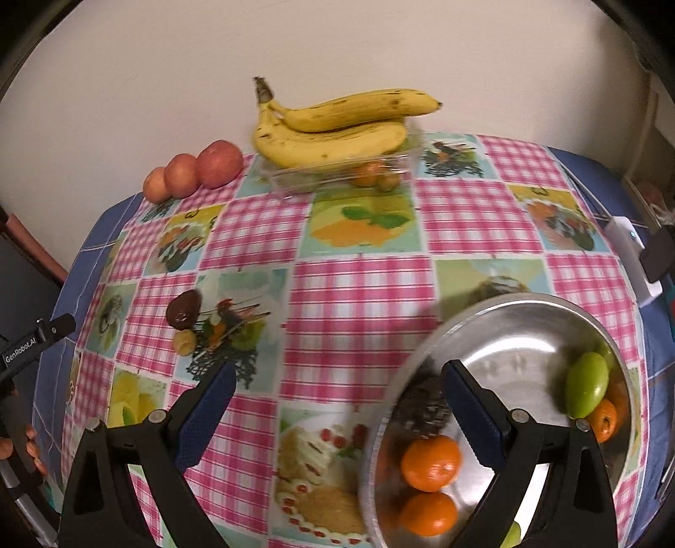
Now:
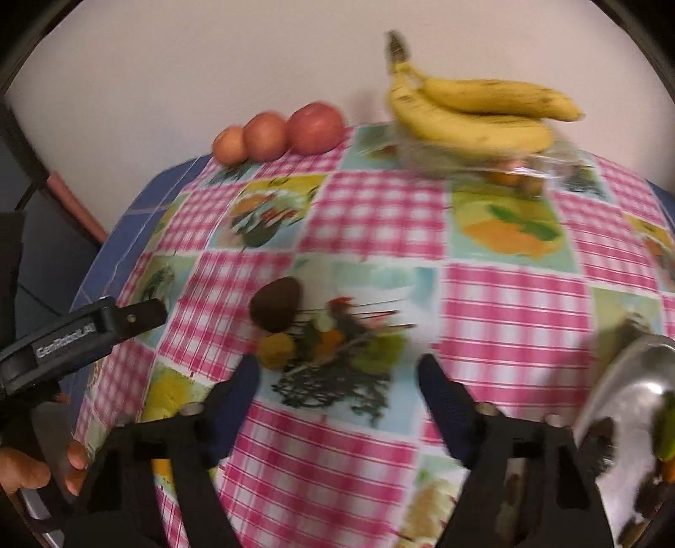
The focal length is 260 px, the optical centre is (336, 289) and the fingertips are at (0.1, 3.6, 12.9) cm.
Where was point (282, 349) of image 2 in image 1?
[186, 341]
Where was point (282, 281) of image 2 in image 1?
[186, 294]
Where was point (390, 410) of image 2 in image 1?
[257, 375]
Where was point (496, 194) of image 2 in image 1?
[353, 197]
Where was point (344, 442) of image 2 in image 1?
[231, 402]
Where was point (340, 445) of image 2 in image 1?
[228, 404]
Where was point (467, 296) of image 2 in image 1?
[310, 286]
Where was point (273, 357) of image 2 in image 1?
[181, 347]
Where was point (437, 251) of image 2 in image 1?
[291, 254]
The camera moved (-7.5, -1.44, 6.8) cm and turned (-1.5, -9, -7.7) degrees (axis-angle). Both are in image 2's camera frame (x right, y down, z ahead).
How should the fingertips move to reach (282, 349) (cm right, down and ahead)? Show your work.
Match in image 1: (186, 341)
Lens distortion: too large to triangulate
Depth by eye ≈ 16.4 cm
Right of the camera = (x − centre x) × depth ÷ focal length = (282 − 336) × 16.4 ÷ 260 = -3.4 cm
Down from the camera = (y − centre y) × depth ÷ focal length = (349 − 289) × 16.4 ÷ 260 = 3.8 cm
From the fingertips = (right, down, depth) − fingertips = (-3.4, 3.8, 16.4) − (0.1, 3.6, 12.9) = (-3.5, 0.2, 3.5) cm
Would the fingertips close on that exact spot? no
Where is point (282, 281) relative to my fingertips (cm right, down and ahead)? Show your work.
Match in image 1: (186, 294)
Lens distortion: too large to triangulate
Depth by eye ≈ 18.5 cm
Right of the camera = (x − centre x) × depth ÷ focal length = (282 − 336) × 18.5 ÷ 260 = -3.8 cm
Down from the camera = (y − centre y) × depth ÷ focal length = (281 − 289) × 18.5 ÷ 260 = -0.6 cm
From the fingertips = (right, down, depth) − fingertips = (-3.8, -0.6, 18.5) − (0.1, 3.6, 12.9) = (-3.9, -4.2, 5.6) cm
Would the fingertips close on that exact spot? no
